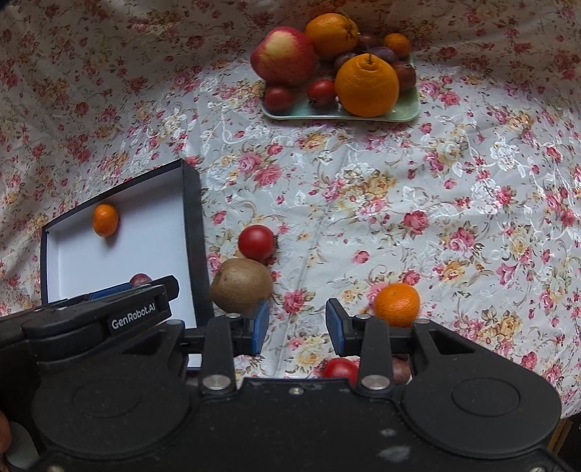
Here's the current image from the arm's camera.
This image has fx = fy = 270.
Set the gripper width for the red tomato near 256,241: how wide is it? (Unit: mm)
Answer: Maybe 36 mm.
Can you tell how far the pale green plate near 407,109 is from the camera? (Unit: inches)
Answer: Depth: 10.4 in.
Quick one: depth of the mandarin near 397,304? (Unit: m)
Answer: The mandarin near 397,304 sits about 0.199 m away.
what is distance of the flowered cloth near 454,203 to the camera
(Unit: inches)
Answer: Roughly 9.3 in.
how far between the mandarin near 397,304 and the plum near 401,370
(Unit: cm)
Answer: Straight line: 5.7 cm.
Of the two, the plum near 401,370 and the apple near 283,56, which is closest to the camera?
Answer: The plum.
